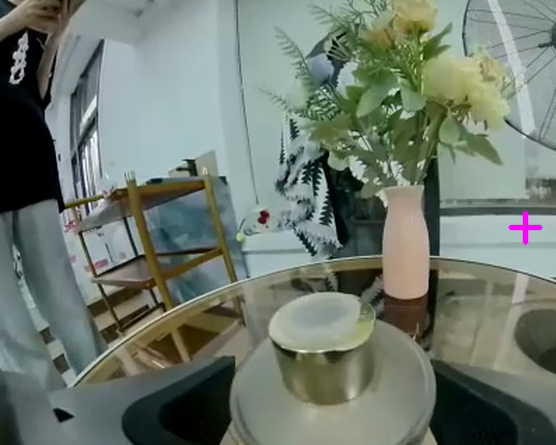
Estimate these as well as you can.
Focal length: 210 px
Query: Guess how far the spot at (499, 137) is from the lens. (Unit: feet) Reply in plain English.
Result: It's about 2.3 ft away.
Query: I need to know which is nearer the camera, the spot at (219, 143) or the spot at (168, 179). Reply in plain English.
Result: Going with the spot at (168, 179).
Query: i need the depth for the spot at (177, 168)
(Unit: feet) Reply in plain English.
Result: Roughly 4.4 ft from the viewpoint.
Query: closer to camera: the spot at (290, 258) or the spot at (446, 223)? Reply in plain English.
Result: The spot at (446, 223) sits closer.
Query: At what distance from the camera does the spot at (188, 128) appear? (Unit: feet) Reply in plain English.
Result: Somewhere near 5.0 ft.
